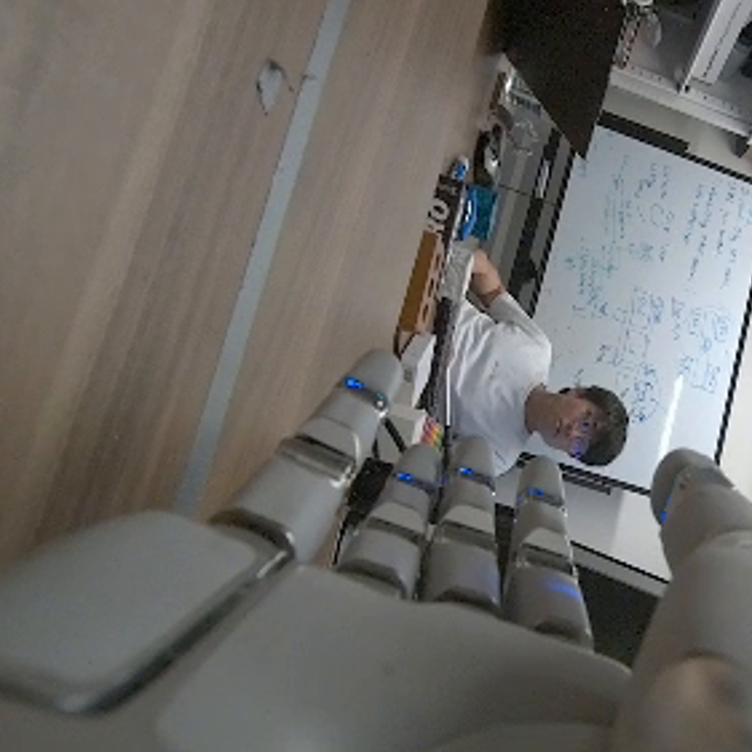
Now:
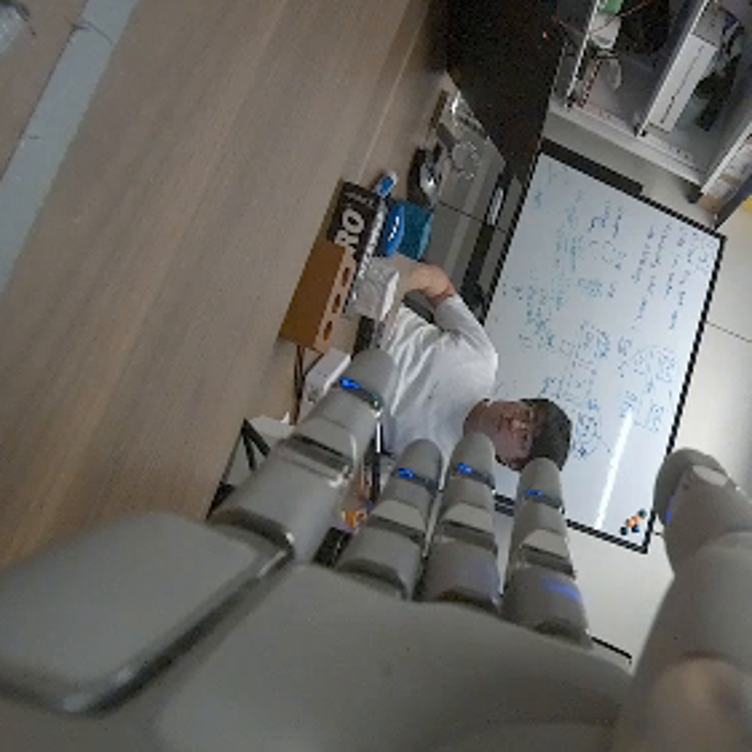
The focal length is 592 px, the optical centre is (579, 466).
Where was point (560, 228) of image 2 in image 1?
[608, 195]
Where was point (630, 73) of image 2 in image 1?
[670, 27]
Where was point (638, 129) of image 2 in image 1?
[680, 85]
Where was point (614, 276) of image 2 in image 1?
[664, 239]
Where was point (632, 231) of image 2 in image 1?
[680, 191]
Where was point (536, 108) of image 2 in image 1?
[594, 79]
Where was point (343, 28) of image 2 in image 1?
[447, 32]
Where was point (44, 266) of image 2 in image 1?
[281, 274]
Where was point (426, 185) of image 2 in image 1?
[491, 167]
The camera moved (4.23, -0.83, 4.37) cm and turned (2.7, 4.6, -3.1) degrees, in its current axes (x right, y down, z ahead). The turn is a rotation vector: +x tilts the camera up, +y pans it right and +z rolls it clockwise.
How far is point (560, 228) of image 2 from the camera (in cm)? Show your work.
Match in image 1: (608, 195)
Lens distortion: small, but non-square pixels can throw off triangulation
Estimated depth ≈ 224.0 cm
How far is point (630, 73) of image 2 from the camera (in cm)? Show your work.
Match in image 1: (670, 27)
Lens distortion: small, but non-square pixels can throw off triangulation
Estimated depth ≈ 237.1 cm
